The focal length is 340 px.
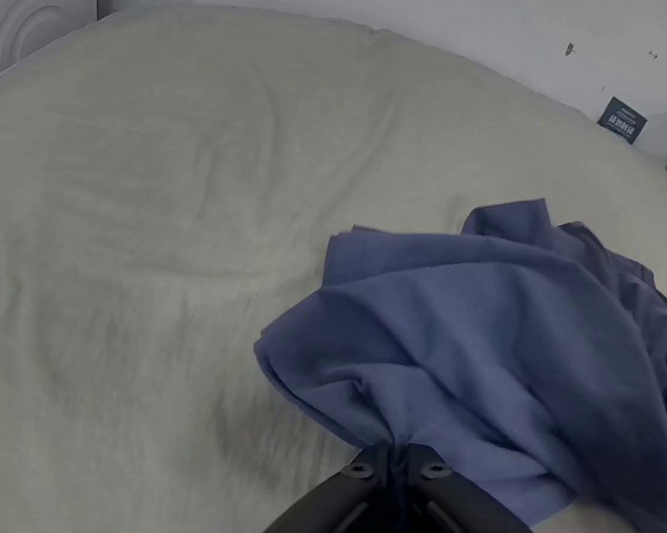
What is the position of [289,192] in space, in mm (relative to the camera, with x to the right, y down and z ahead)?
(-37, -61, 275)

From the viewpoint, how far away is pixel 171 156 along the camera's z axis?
0.942ft

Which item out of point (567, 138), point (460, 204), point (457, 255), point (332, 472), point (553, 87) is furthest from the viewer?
point (553, 87)

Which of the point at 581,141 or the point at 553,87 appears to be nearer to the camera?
the point at 581,141

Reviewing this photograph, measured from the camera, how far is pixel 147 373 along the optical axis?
16.8 cm

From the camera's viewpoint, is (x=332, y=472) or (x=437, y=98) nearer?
(x=332, y=472)

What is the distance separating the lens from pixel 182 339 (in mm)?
185

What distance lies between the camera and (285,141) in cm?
32.1

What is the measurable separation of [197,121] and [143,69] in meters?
0.23

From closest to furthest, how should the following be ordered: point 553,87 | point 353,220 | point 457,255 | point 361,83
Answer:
1. point 457,255
2. point 353,220
3. point 361,83
4. point 553,87

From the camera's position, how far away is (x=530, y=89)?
77.7 centimetres

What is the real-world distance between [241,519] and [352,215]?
0.731 ft

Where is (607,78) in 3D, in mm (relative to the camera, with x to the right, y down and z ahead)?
(843, -653, 739)

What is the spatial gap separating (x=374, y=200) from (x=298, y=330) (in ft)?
0.53

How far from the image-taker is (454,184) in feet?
1.07

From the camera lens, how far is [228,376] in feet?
0.58

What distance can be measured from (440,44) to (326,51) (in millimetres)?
529

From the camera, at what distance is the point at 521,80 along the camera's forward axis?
859 mm

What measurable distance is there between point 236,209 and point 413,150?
0.676ft

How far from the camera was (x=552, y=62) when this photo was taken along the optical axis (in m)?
0.78

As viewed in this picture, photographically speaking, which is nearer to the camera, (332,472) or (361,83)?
(332,472)

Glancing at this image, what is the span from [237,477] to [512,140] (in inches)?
20.87

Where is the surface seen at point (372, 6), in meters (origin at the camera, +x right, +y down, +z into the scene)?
(0.077, -0.785, 0.825)
